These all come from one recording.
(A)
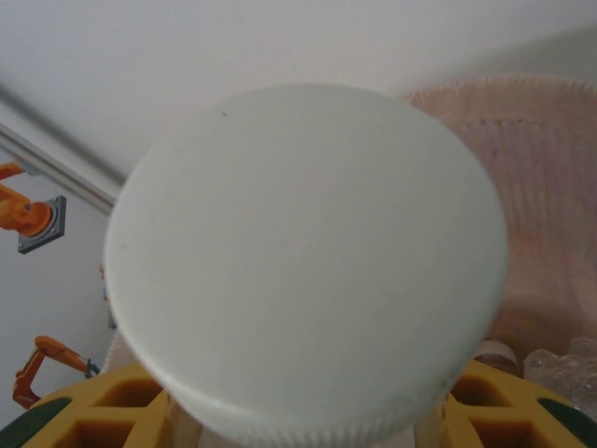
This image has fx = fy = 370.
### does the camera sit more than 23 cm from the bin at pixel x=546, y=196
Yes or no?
no

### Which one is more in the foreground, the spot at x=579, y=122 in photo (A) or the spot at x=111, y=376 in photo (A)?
spot at x=111, y=376 in photo (A)

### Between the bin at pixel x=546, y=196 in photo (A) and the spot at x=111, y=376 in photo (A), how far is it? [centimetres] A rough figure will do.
17

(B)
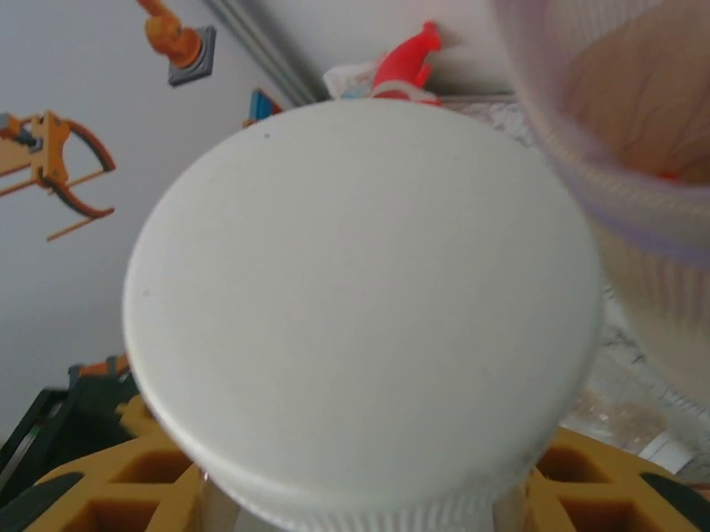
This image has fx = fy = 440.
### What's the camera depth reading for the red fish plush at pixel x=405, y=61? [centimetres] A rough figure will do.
59

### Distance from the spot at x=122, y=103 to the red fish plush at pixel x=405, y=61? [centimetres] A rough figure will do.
43

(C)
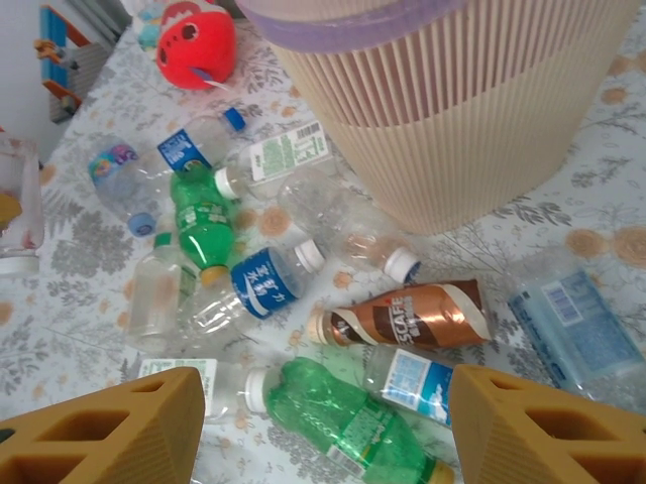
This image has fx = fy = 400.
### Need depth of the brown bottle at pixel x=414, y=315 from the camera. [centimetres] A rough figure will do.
32

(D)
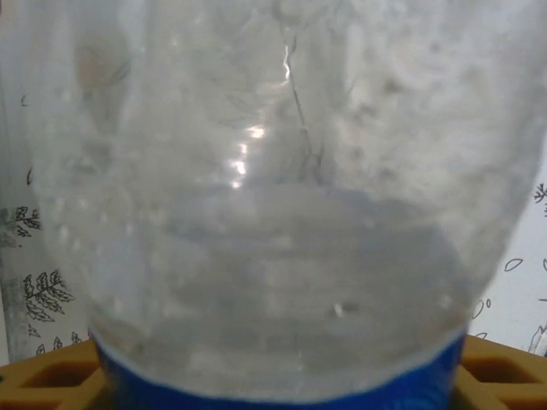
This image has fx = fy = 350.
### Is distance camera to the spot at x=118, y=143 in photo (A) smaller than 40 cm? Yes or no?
no

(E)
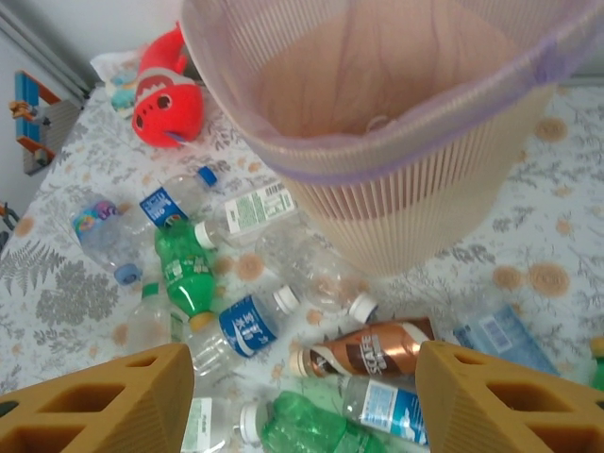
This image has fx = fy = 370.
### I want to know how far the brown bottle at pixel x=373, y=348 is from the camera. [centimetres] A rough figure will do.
37

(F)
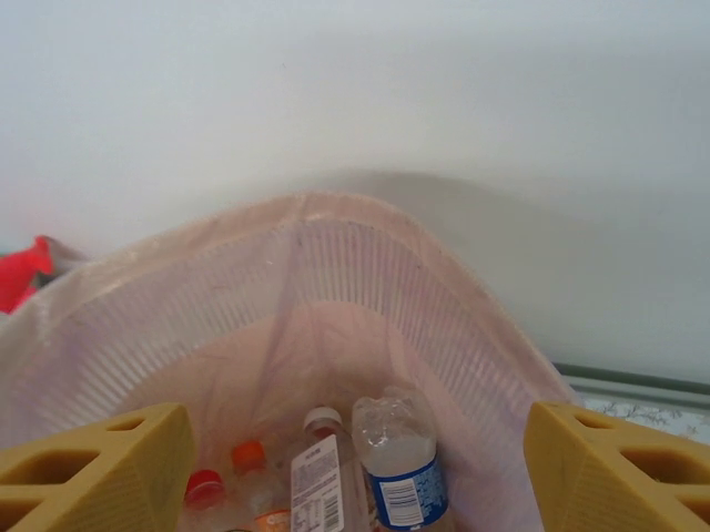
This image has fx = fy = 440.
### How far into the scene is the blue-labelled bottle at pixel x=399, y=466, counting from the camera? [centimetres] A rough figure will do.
30

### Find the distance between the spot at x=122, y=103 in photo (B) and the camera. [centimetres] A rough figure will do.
66

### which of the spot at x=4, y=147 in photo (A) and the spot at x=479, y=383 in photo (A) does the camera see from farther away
spot at x=4, y=147 in photo (A)

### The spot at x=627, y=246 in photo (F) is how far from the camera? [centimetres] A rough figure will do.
36

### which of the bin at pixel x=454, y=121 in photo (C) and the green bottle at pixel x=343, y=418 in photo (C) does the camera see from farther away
green bottle

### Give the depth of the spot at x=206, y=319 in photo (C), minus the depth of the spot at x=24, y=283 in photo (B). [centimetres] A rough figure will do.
-24

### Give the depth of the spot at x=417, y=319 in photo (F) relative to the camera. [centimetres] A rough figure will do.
28

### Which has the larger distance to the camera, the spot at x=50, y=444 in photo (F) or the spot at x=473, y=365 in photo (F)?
spot at x=473, y=365 in photo (F)

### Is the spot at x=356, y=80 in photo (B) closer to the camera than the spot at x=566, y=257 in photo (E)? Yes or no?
no

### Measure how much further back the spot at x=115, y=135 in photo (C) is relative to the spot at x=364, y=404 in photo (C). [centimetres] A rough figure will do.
33

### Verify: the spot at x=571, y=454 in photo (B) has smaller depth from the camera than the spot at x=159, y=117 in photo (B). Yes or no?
yes

